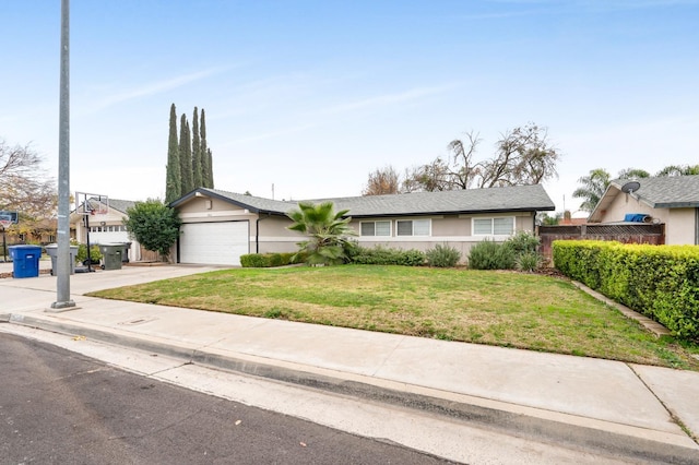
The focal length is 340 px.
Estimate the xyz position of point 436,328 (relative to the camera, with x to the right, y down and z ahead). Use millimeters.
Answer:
(1380, 1519, 5410)

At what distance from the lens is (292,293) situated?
8398mm

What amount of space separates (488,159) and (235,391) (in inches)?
1395

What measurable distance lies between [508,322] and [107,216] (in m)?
25.5

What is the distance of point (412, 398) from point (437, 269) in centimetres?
1124

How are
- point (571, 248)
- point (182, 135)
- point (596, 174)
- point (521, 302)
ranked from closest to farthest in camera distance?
point (521, 302)
point (571, 248)
point (596, 174)
point (182, 135)

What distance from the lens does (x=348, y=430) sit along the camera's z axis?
2904 mm

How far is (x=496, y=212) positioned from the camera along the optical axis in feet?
49.8

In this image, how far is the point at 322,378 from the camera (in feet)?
12.4

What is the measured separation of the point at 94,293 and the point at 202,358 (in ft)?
22.3

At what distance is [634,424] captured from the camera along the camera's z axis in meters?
2.74

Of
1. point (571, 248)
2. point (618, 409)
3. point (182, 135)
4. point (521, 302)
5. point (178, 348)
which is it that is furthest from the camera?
point (182, 135)

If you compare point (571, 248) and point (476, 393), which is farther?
point (571, 248)

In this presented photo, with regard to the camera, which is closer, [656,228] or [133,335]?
[133,335]

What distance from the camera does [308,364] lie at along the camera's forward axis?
4129mm

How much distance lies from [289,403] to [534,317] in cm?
459

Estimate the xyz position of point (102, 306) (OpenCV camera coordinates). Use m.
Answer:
(-5.57, 1.66, 7.66)

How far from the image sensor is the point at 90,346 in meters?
5.29

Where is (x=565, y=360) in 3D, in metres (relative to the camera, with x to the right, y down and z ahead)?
(2.61, 1.55, 4.11)

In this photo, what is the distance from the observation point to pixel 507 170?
33.6m

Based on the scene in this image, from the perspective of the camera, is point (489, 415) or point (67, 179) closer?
point (489, 415)

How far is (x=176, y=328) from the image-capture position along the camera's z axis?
5777 mm

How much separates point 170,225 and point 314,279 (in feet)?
37.7
